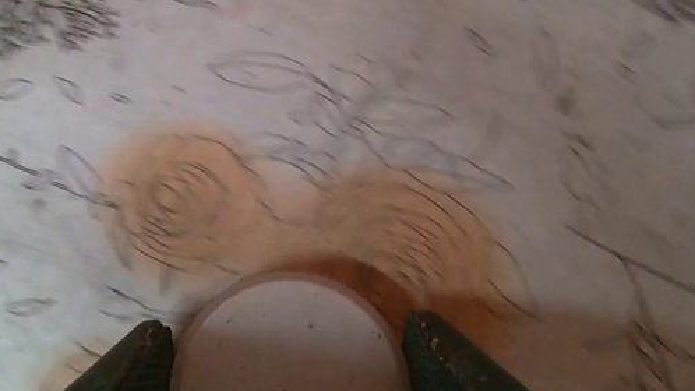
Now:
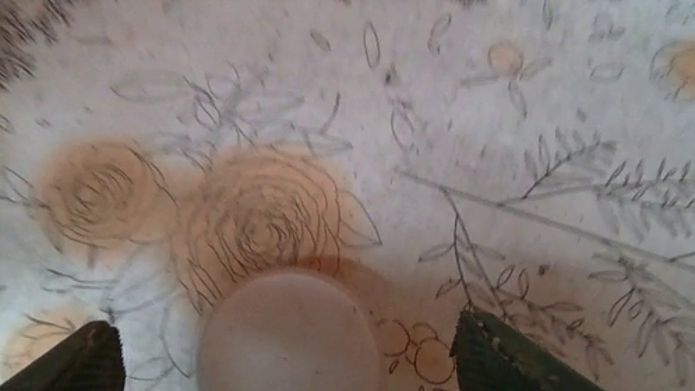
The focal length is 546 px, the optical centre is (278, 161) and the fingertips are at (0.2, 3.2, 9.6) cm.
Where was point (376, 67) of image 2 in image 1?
[549, 88]
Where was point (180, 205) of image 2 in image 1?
[284, 231]
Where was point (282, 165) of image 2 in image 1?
[420, 197]
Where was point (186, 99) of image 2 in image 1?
[303, 94]
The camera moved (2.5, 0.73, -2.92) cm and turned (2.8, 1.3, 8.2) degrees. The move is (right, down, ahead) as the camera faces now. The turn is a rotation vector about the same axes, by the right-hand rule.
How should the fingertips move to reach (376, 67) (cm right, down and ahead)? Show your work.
Same point in image 1: (549, 88)
Lens distortion: small
With the camera's turn undone = (549, 88) rotated by (-2.8, -1.3, -8.2) degrees = (521, 79)
Disparity in x = 521 - 376 = 145 px
Pixels from centre = 521 - 278 = 243 px
Depth = (focal length * move right - pixels from centre * move ahead) / disparity = (546 * 2.5 - 243 * (-2.92)) / 145 = (1365 - (-709.56)) / 145 = 2074.56 / 145 = 14.3 cm
Right of the camera = (x - centre x) * depth / focal length = (376 - 278) * 14.3 / 546 = 2.6 cm
Down from the camera = (y - centre y) * depth / focal length = (67 - 161) * 14.3 / 546 = -2.5 cm
Offset = (right, down, depth) - fingertips = (2.6, -2.5, 14.3) - (0.2, 3.2, 9.6) = (2.4, -5.7, 4.7) cm
If I closed now, would that point be between the fingertips? no
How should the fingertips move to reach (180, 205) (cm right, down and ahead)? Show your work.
Same point in image 1: (284, 231)
Lens distortion: small
With the camera's turn undone = (284, 231) rotated by (-2.8, -1.3, -8.2) degrees = (284, 258)
Disparity in x = 284 - 180 = 104 px
Pixels from centre = 284 - 278 = 6 px
Depth = (focal length * move right - pixels from centre * move ahead) / disparity = (546 * 2.5 - 6 * (-2.92)) / 104 = (1365 - (-17.52)) / 104 = 1382.52 / 104 = 13.3 cm
Right of the camera = (x - centre x) * depth / focal length = (180 - 278) * 13.3 / 546 = -2.4 cm
Down from the camera = (y - centre y) * depth / focal length = (205 - 161) * 13.3 / 546 = 1.1 cm
Offset = (right, down, depth) - fingertips = (-2.4, 1.1, 13.3) - (0.2, 3.2, 9.6) = (-2.6, -2.1, 3.7) cm
If I closed now, would that point be between the fingertips? no
